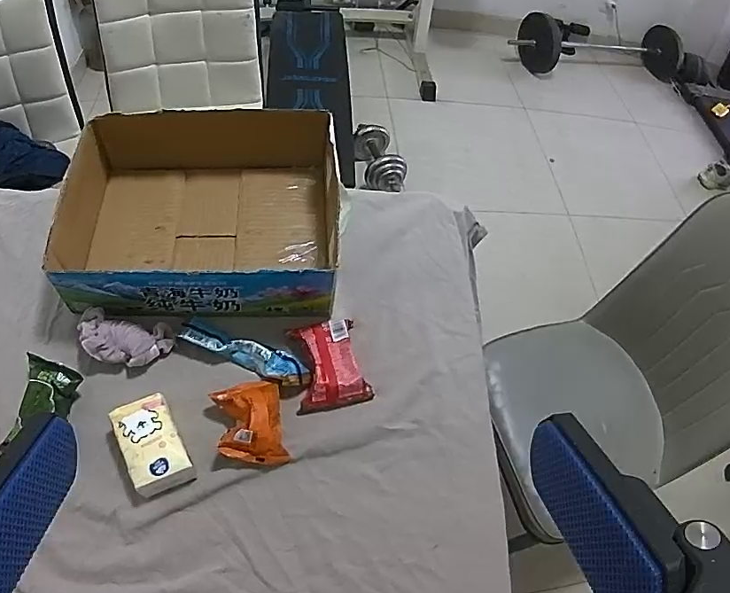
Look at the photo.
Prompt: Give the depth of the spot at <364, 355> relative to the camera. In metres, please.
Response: 0.616 m

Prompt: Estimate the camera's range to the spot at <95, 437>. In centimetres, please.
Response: 51.8 cm

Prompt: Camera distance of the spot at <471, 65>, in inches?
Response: 84.9 in

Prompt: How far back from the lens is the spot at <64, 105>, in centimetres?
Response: 108.0 cm

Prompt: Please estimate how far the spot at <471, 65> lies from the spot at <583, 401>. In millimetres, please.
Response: 1704 mm

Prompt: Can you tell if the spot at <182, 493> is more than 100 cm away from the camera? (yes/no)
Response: No

